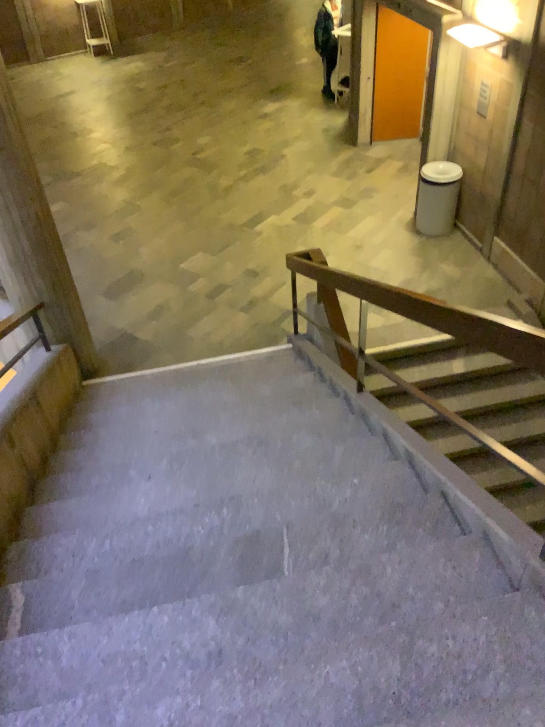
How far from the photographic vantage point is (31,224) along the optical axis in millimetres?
4645

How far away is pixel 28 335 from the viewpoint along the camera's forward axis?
4172 mm

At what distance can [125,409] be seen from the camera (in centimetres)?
437

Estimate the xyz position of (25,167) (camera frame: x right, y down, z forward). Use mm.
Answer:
(-1807, -1383, 4434)

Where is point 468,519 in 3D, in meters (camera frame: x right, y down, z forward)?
(0.77, 0.64, 2.36)

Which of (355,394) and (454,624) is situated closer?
(454,624)

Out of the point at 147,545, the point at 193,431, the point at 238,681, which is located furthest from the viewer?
the point at 193,431

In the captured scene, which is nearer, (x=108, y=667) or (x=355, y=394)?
(x=108, y=667)

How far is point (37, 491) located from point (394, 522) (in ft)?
6.28

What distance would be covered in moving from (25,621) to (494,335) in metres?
1.95

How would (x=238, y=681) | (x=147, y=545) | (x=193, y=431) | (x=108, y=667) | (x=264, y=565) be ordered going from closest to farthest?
(x=238, y=681)
(x=108, y=667)
(x=264, y=565)
(x=147, y=545)
(x=193, y=431)

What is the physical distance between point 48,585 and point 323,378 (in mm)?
2517

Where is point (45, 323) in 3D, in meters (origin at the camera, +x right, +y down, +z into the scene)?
(-1.86, -0.26, 4.98)

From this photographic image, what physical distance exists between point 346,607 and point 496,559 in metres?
0.58

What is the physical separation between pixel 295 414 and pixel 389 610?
192 cm

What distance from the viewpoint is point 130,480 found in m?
3.22

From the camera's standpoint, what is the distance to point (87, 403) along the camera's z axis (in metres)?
4.61

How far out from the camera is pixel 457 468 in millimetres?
2607

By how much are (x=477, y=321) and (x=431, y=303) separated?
1.36 ft

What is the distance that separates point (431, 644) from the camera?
70.6 inches

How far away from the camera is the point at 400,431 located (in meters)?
3.03

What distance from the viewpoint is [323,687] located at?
1703 mm
